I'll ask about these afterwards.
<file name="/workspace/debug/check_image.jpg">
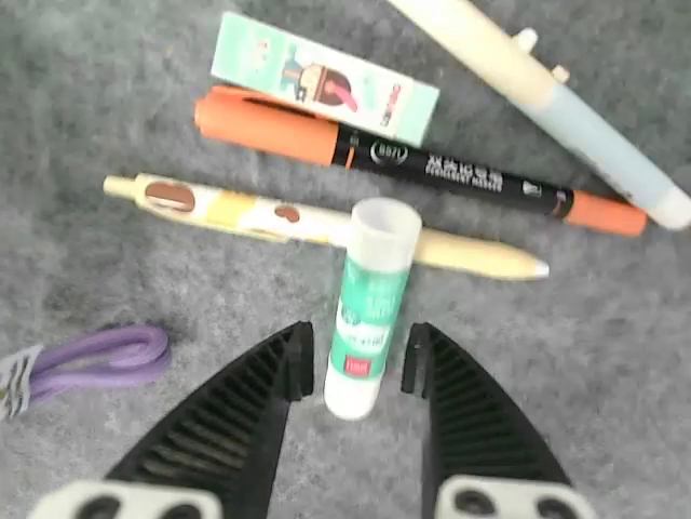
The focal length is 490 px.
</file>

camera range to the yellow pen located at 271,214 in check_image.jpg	155 millimetres.
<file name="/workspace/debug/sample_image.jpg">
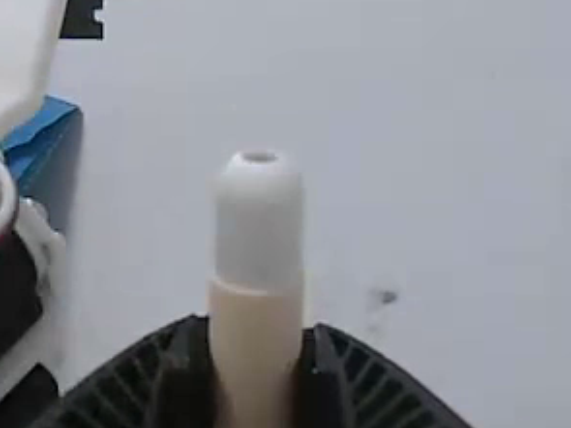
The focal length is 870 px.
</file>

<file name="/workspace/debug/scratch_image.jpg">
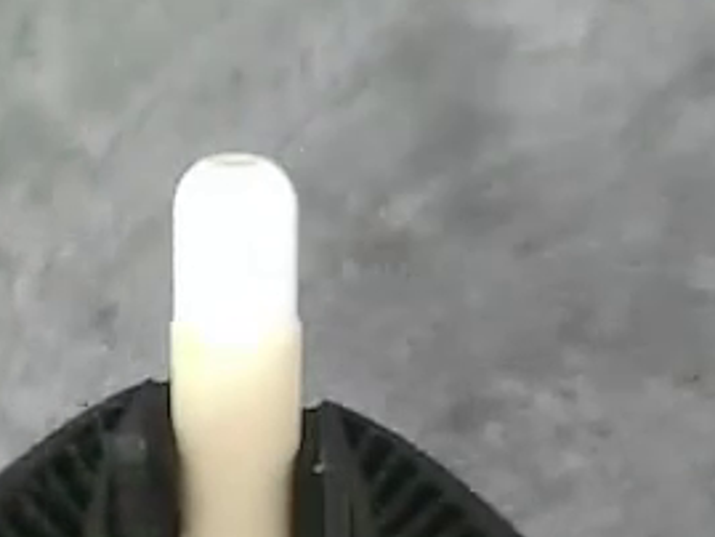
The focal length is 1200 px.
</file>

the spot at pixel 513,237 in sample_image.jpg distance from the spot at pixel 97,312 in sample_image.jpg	305 millimetres.
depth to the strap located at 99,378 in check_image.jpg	170 millimetres.
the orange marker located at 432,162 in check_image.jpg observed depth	150 millimetres.
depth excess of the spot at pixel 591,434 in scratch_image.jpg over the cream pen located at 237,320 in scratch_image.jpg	65 millimetres.
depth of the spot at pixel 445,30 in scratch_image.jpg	163 millimetres.
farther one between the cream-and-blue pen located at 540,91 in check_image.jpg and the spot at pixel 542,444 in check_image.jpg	The cream-and-blue pen located at 540,91 in check_image.jpg.
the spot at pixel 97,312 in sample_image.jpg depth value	626 millimetres.
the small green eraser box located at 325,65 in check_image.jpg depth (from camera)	132 millimetres.
